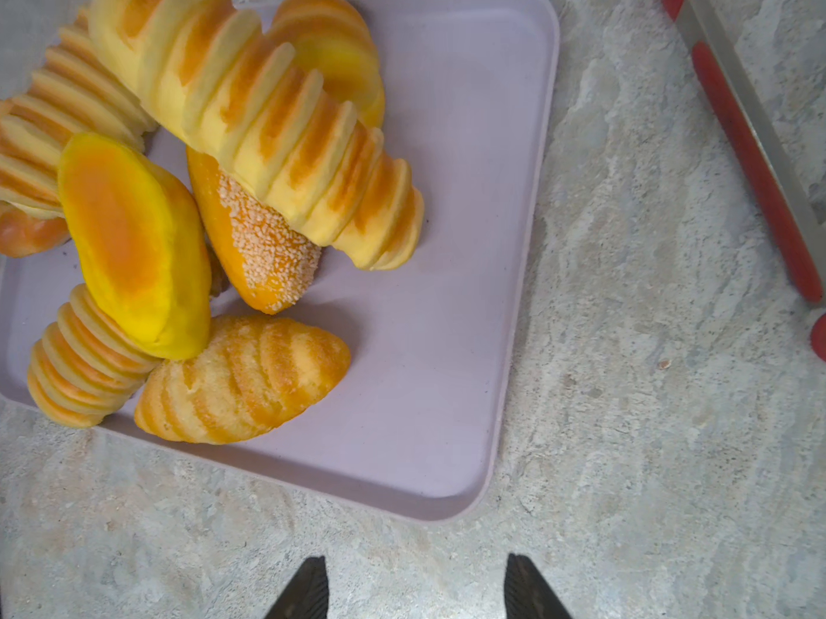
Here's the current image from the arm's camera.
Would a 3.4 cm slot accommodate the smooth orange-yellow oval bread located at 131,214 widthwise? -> no
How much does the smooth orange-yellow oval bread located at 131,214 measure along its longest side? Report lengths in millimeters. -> ~110 mm
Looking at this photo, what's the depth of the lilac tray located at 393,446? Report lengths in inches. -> ~8.7 in
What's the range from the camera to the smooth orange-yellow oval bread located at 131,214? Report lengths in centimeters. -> ~18.5 cm
